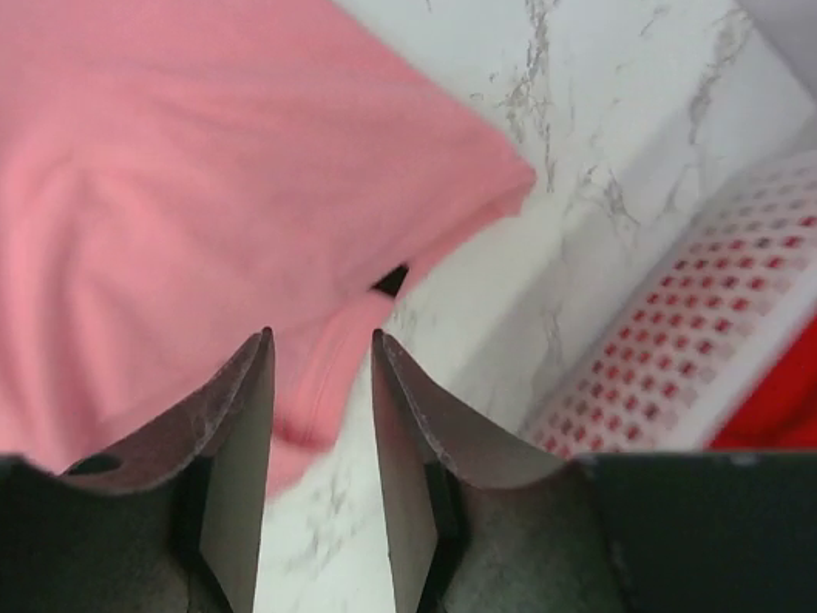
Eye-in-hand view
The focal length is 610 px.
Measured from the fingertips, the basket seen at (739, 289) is 17.9 cm away.
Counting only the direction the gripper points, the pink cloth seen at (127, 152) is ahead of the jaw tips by 10.8 cm.
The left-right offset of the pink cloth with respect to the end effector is 7.7 cm left.
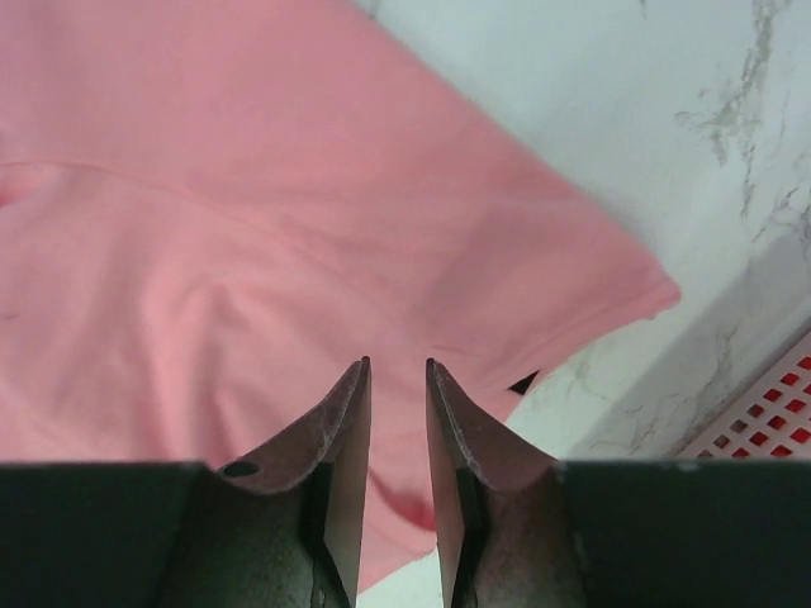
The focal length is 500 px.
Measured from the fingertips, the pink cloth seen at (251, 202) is 9.0 cm away.
